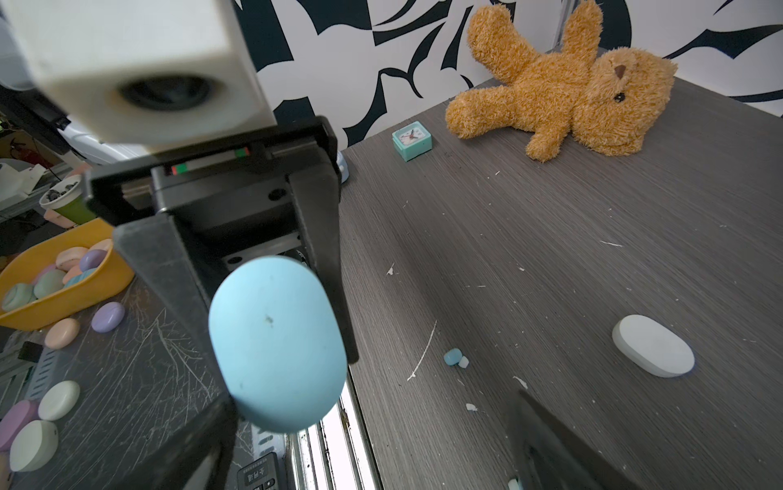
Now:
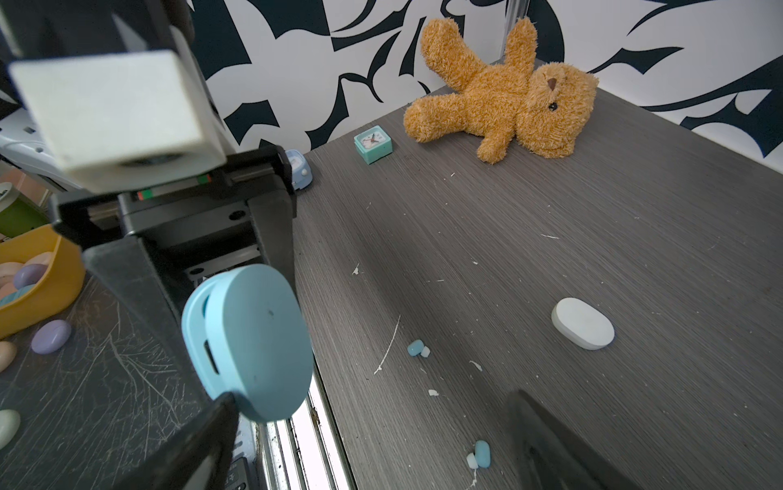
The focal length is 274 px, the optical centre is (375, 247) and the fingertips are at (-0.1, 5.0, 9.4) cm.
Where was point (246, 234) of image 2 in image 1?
[287, 219]
